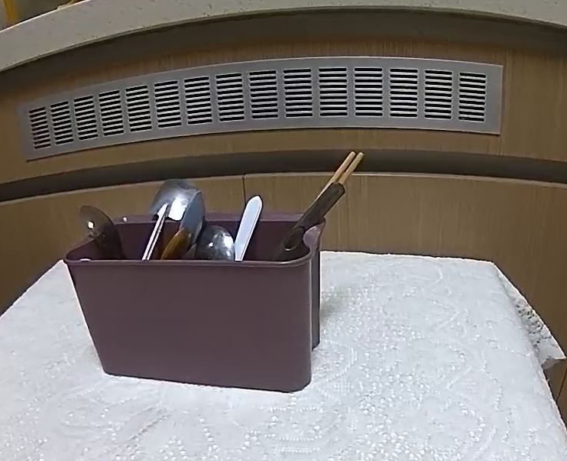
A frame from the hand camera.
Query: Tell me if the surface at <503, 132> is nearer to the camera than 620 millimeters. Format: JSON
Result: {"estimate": true}
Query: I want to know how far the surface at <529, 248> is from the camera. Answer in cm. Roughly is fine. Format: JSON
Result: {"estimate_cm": 52}
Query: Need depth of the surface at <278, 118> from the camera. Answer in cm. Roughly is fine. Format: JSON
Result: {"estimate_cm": 52}
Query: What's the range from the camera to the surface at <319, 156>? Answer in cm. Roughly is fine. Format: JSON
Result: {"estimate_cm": 53}
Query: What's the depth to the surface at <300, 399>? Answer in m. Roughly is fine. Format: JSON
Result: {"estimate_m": 0.32}
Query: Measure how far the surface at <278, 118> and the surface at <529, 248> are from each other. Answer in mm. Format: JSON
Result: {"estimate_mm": 332}
